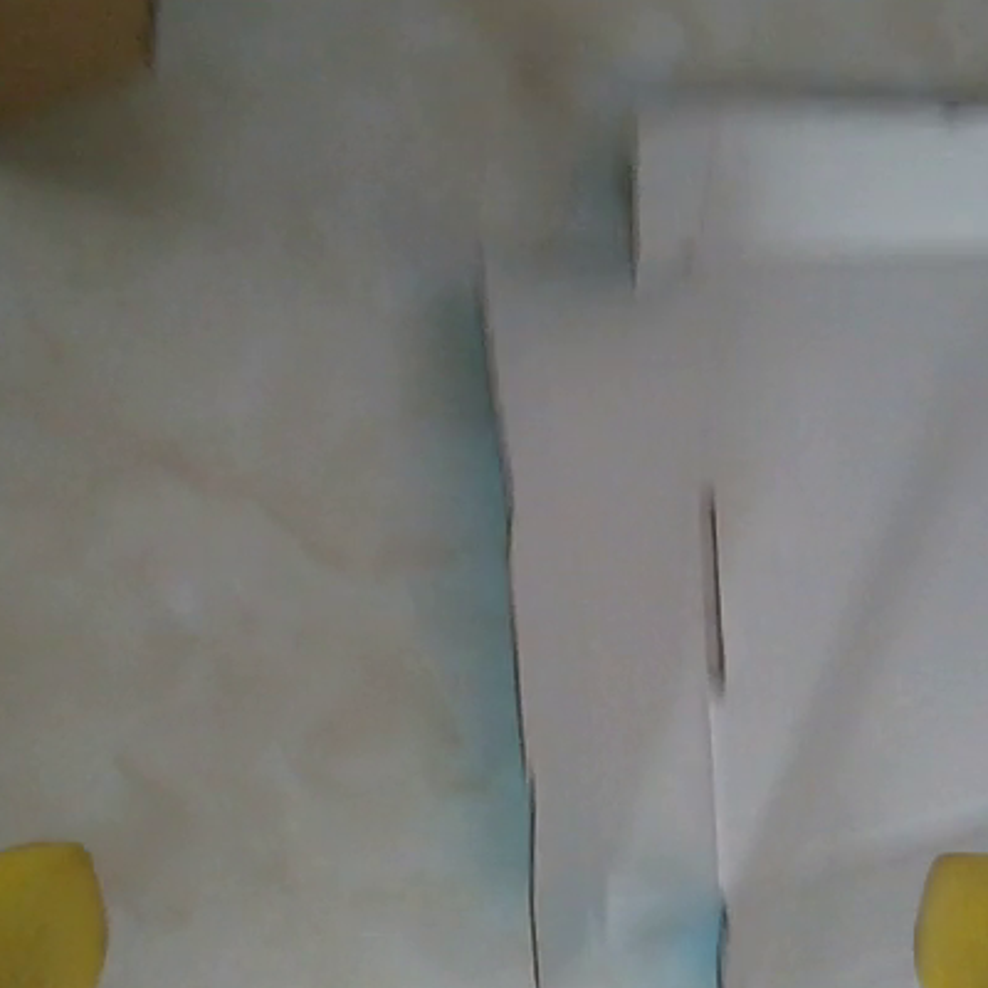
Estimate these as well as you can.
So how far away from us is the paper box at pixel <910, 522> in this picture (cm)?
21.0
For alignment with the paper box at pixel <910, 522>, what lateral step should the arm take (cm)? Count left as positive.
-8.7
